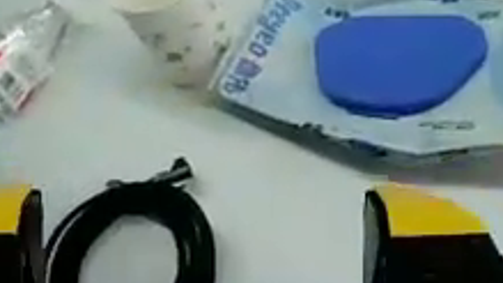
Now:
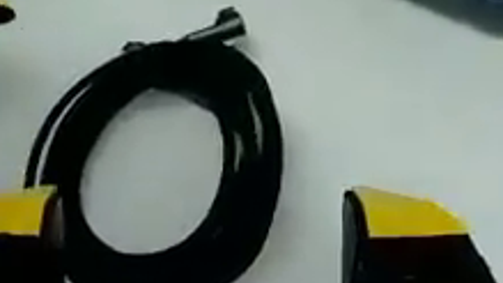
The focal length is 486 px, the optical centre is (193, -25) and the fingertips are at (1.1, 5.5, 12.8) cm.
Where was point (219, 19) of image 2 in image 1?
[174, 166]
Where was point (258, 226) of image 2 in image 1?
out of view
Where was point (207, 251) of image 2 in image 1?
out of view
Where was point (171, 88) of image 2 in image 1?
[140, 213]
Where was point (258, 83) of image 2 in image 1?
[199, 213]
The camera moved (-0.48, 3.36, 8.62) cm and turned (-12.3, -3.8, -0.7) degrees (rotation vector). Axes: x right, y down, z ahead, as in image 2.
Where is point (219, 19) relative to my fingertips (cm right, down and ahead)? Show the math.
Match in image 1: (174, 166)
Lens distortion: too large to triangulate
Depth ≈ 20.3 cm
Right of the camera = (x - centre x) × depth / focal length = (219 - 193) × 20.3 / 486 = 1.1 cm
Down from the camera = (y - centre y) × depth / focal length = (19 - (-25)) × 20.3 / 486 = 1.8 cm
Offset = (right, down, depth) - fingertips = (1.1, 1.8, 20.3) - (1.1, 5.5, 12.8) = (0.0, -3.7, 7.5) cm
Between the fingers? no
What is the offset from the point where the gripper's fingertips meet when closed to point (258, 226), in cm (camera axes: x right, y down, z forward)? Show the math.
Match in image 1: out of view, so can't triangulate
Depth ≈ 13.7 cm
Right of the camera ≈ 2.0 cm
Down from the camera ≈ 7.9 cm
Offset = (right, down, depth) - fingertips = (2.0, 7.9, 13.7) - (1.1, 5.5, 12.8) = (0.9, 2.4, 0.9) cm
Between the fingers? no
